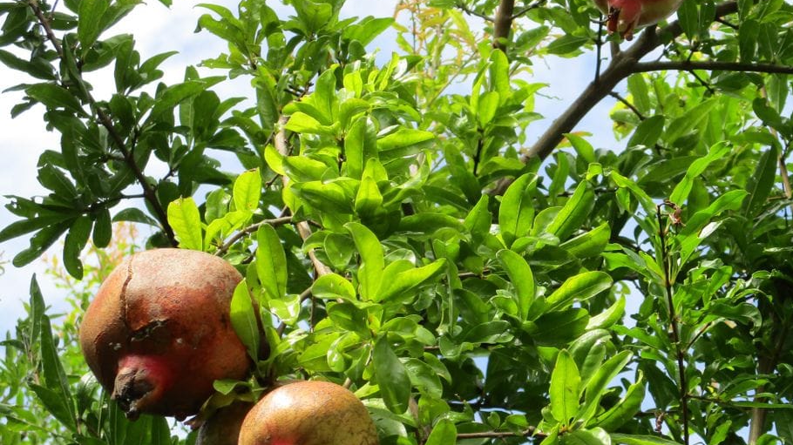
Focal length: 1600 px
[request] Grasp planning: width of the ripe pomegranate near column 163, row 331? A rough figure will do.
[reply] 9 centimeters.
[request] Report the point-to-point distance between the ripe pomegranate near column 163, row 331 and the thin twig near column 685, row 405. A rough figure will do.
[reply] 35 centimeters.
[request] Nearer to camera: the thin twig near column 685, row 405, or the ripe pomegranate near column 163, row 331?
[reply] The ripe pomegranate.
